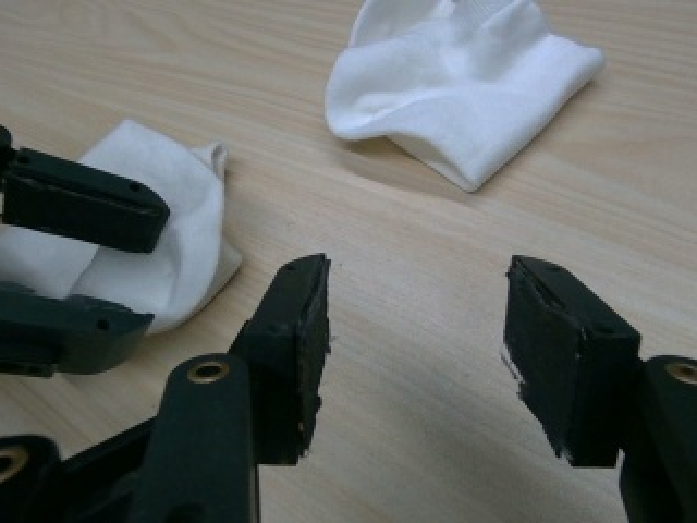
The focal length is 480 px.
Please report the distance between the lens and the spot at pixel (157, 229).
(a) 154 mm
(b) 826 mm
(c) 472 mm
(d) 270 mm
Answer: (a)
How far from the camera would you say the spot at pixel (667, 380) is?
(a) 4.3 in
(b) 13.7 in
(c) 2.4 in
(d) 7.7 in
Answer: (c)
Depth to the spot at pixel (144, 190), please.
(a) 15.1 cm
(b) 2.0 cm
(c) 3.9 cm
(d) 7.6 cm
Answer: (a)
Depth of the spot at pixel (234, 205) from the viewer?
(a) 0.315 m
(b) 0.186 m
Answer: (b)
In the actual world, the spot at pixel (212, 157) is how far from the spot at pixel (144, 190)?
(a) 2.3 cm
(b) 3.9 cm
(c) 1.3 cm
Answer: (b)
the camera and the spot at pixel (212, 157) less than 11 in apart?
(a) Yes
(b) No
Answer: (a)
